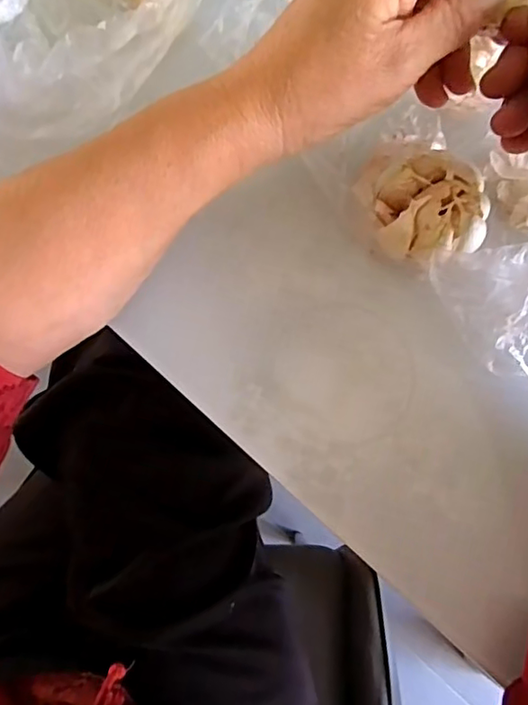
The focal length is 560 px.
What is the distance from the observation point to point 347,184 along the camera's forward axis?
0.287 meters

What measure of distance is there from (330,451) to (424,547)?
0.059 metres

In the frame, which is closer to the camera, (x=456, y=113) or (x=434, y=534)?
(x=434, y=534)

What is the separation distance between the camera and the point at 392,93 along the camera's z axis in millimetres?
215

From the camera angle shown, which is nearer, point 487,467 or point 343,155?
point 487,467

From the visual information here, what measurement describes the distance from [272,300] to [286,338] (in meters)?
0.021

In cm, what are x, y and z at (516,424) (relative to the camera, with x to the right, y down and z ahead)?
(11.8, 3.4, 26.1)

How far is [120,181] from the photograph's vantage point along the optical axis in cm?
22.4

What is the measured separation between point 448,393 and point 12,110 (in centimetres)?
23.7

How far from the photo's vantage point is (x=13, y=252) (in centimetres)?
23.0

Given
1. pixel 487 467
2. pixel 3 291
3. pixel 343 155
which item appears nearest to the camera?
pixel 3 291

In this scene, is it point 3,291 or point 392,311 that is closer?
point 3,291

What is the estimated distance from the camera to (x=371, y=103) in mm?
216

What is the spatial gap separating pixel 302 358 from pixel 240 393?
0.035 metres

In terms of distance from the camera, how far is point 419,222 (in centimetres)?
25.8

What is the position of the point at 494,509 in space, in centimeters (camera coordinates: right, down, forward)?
(10.5, 7.2, 25.6)

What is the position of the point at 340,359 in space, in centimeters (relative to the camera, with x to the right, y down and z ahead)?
(3.7, 0.4, 27.4)

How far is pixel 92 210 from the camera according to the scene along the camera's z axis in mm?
228

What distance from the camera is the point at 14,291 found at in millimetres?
234

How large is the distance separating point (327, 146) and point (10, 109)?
0.501ft

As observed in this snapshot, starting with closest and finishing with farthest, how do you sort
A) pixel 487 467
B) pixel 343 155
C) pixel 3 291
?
pixel 3 291, pixel 487 467, pixel 343 155

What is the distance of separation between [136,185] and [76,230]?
3.1 cm

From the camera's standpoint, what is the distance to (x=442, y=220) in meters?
0.254
